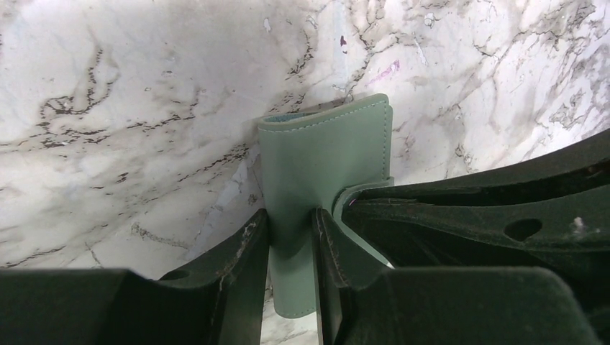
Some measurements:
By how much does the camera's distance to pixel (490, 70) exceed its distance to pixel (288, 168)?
8.8 centimetres
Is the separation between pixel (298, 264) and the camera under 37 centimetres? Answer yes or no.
Yes
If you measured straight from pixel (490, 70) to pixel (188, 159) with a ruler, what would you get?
21.2 centimetres
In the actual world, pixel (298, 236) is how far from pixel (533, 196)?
9.4 centimetres
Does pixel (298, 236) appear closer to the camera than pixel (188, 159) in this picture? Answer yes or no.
No
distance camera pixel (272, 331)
18.3 centimetres
